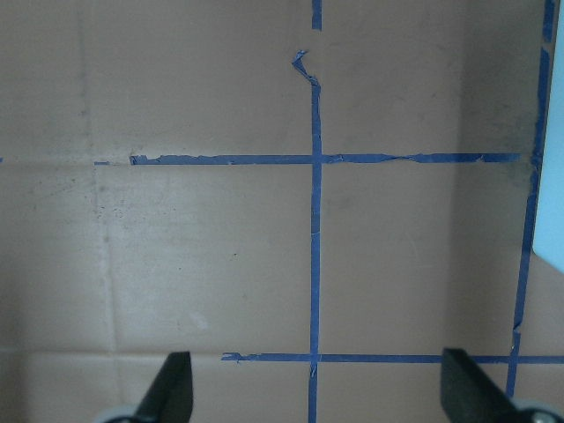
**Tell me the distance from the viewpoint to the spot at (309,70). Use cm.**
approximately 43.2 centimeters

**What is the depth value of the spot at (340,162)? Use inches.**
approximately 17.7 inches

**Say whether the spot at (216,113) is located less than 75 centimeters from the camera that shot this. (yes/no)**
yes

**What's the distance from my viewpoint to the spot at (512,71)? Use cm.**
approximately 42.4 centimeters

